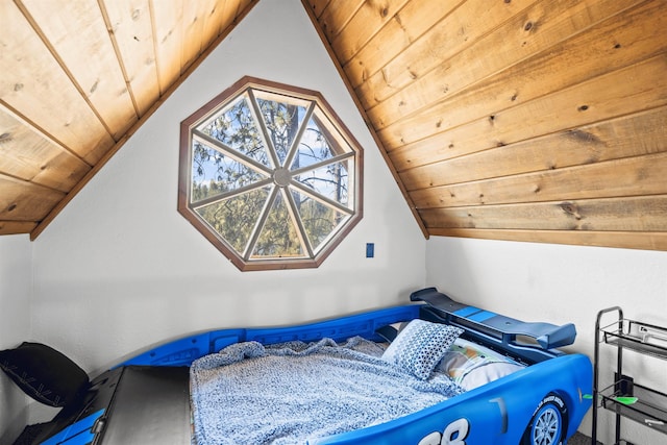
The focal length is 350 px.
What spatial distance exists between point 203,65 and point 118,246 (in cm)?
122

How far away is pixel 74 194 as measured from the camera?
1.88 meters

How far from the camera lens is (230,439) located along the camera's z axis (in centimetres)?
142

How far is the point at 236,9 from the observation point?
2.16 metres

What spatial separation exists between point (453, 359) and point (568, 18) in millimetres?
1759

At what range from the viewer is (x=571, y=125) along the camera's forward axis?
1575 mm

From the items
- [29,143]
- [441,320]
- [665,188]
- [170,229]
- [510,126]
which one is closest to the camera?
[29,143]

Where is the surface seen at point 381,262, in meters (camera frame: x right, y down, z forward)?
(0.39, 0.32, 2.81)

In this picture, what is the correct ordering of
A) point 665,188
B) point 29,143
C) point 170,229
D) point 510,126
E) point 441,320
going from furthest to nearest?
point 441,320 > point 170,229 > point 510,126 > point 665,188 > point 29,143

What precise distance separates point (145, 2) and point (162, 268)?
1473 millimetres

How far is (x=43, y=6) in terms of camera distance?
2.35ft

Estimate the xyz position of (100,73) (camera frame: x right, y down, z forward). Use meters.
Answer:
(-0.78, -0.50, 1.18)

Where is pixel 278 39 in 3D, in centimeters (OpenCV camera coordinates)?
(-38, -127, 242)

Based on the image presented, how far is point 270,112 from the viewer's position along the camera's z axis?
2.52 metres

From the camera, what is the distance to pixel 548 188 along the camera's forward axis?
1.87 metres

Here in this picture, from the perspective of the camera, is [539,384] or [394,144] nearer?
[539,384]

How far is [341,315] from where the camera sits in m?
2.64

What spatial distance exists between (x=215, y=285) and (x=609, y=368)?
227 cm

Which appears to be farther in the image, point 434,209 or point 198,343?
point 434,209

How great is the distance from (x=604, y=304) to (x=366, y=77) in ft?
6.47

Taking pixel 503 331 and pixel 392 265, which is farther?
pixel 392 265

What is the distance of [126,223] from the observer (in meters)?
2.01

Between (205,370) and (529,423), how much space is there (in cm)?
167
